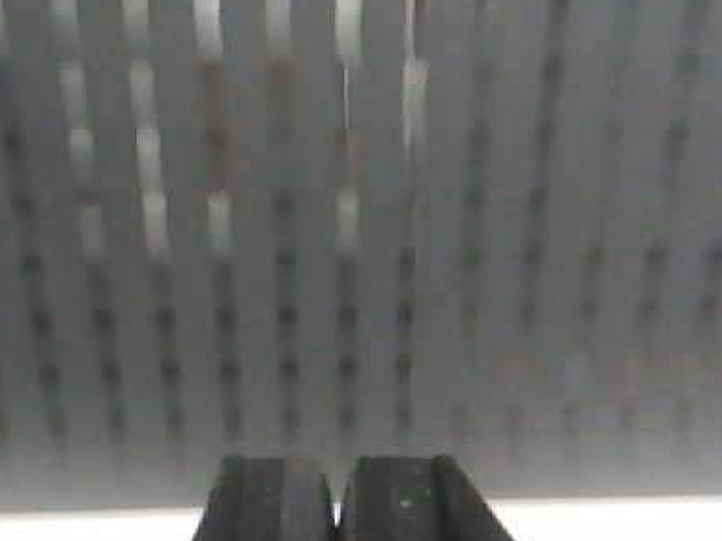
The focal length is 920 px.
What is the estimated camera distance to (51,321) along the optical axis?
0.232 m

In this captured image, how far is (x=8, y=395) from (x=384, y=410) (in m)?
0.098

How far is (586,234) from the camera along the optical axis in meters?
0.230

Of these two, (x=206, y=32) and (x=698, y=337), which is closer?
(x=206, y=32)

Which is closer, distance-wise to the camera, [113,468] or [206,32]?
[206,32]

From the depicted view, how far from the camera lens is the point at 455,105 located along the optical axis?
21.5 centimetres

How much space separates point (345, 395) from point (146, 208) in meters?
0.071

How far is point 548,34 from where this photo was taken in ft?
0.688

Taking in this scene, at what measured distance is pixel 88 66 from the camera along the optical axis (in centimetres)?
20.7

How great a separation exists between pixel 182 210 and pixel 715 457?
0.159m

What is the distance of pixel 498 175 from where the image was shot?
8.75 inches

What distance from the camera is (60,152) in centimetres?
21.5

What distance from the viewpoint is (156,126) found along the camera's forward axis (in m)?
0.213

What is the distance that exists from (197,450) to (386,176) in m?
0.091

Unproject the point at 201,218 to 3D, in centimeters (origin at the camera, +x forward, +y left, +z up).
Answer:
(22.3, 3.9, 1.3)

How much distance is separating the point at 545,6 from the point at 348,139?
0.172 feet

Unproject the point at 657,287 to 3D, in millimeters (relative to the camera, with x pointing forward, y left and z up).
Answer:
(236, -75, -4)

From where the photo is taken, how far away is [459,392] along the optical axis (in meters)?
0.244

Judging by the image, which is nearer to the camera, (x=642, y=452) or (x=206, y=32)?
(x=206, y=32)

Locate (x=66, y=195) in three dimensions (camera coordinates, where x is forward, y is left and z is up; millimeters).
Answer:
(219, 70, 18)

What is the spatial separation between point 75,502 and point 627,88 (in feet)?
0.586
